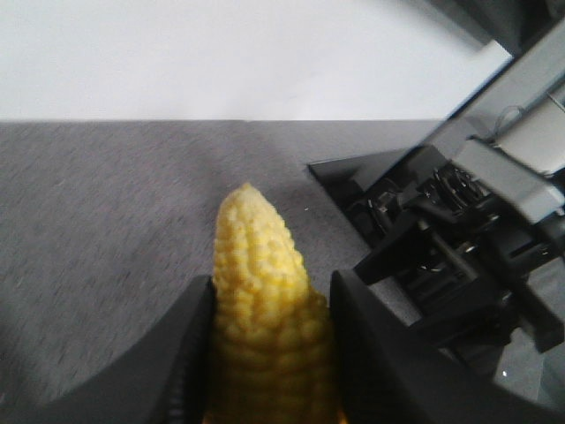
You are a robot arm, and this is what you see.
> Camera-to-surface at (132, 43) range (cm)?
40.9 cm
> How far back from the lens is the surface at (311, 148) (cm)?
75.6 cm
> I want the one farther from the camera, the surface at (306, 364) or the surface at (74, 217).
the surface at (74, 217)
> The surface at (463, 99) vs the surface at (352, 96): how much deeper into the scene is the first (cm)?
65.1 cm
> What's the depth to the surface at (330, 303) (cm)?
9.6 cm
